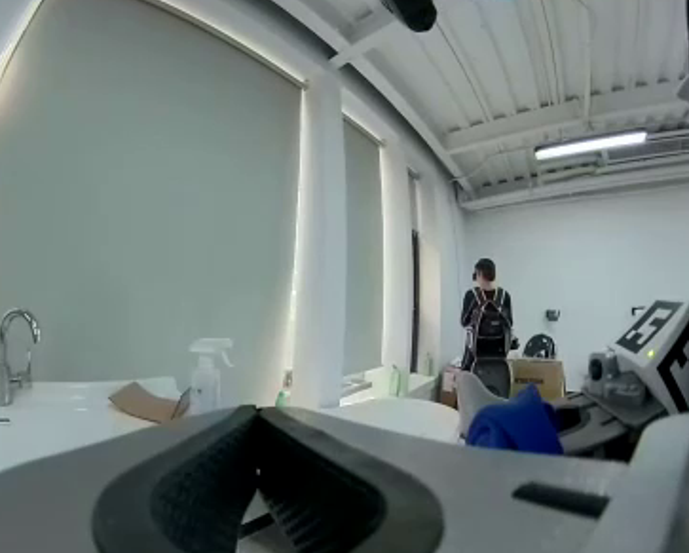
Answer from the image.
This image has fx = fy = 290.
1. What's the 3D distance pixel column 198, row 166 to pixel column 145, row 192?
282 mm
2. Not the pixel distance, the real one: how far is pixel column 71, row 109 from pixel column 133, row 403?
1038 mm
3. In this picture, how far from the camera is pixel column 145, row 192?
880 mm
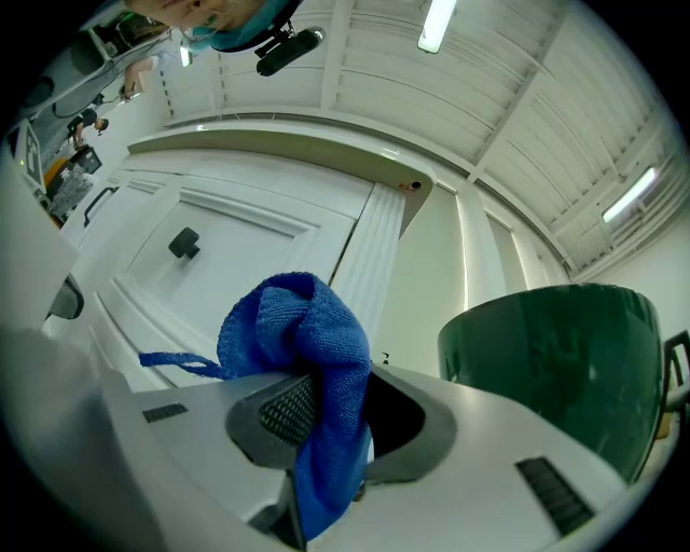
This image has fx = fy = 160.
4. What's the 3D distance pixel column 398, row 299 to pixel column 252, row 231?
895 mm
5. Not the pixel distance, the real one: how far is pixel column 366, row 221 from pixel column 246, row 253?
135 mm
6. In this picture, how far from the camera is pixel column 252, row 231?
158 mm
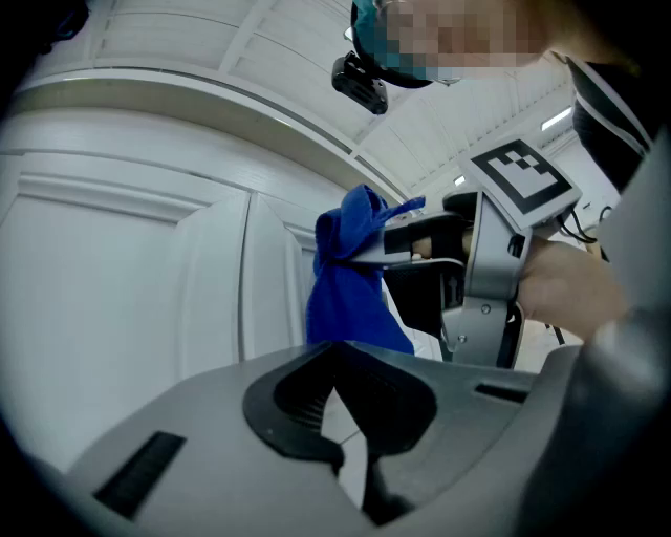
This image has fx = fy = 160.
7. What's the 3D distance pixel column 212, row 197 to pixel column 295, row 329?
129 mm
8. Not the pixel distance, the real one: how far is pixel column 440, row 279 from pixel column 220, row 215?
178 mm
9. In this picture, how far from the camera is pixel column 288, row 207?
159 mm
